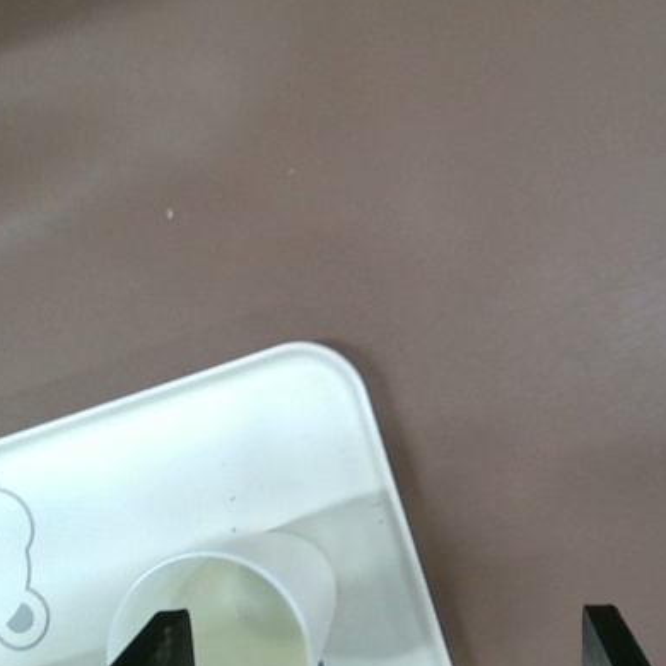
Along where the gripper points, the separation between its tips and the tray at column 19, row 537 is 16.4 cm.
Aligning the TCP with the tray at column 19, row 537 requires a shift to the left.
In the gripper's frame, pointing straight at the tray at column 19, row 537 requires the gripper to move down.
